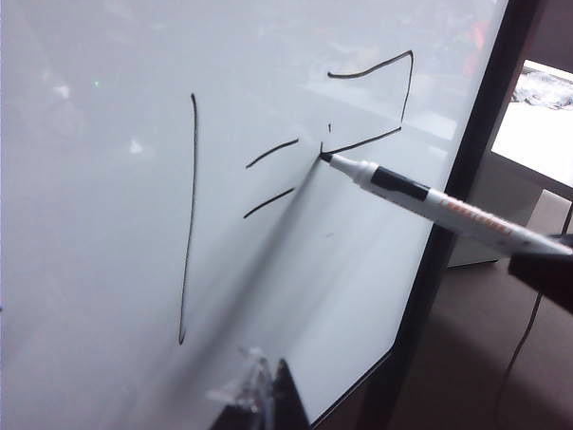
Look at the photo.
- The whiteboard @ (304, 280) within 10 cm of the fingers' ends? True or false?
- false
- The marker pen within 24 cm of the fingers' ends? True or false?
- true
